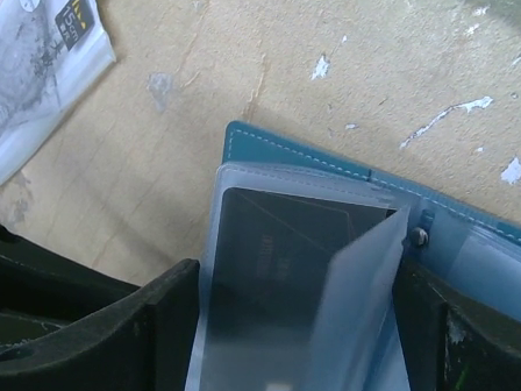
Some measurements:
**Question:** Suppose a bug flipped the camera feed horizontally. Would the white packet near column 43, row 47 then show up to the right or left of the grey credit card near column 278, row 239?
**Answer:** right

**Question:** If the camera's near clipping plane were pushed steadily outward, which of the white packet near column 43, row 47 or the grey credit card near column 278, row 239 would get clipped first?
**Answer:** the grey credit card

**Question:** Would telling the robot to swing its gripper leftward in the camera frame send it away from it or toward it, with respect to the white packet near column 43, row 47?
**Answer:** toward it

